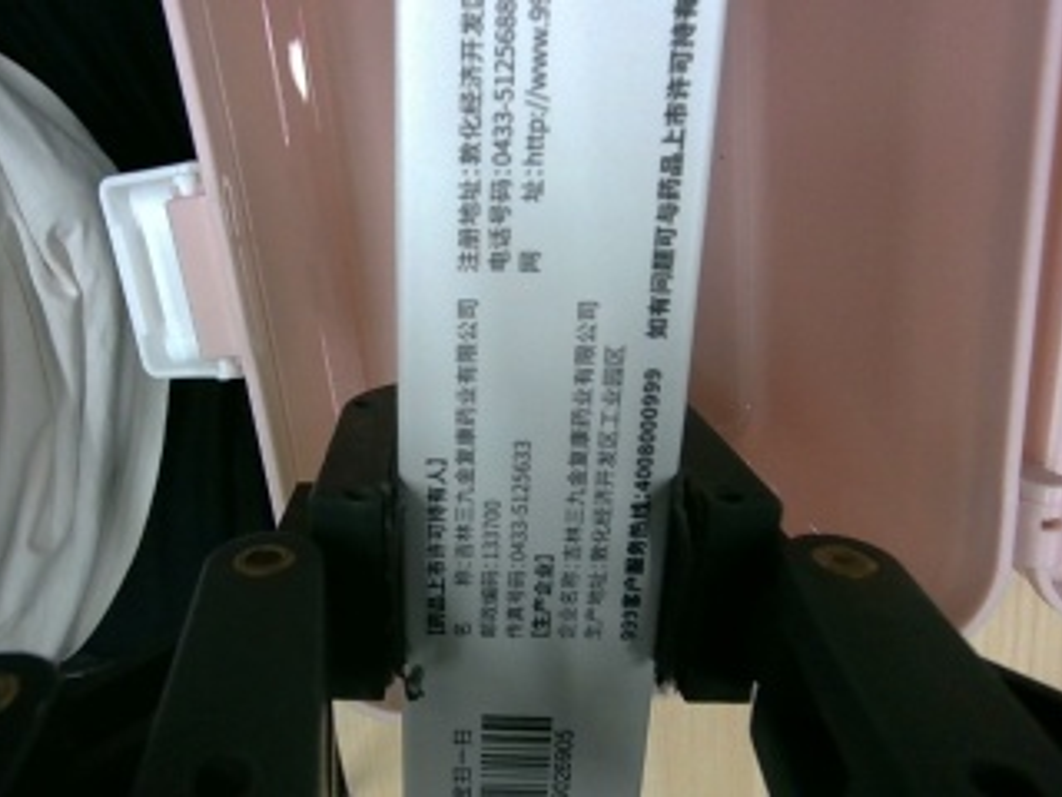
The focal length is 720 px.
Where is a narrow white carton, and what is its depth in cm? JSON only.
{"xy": [555, 91], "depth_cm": 6.3}
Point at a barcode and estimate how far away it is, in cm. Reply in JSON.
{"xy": [516, 738], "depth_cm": 8.6}
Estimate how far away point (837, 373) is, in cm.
21.3
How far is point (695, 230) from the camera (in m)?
0.07
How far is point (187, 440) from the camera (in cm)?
37.1
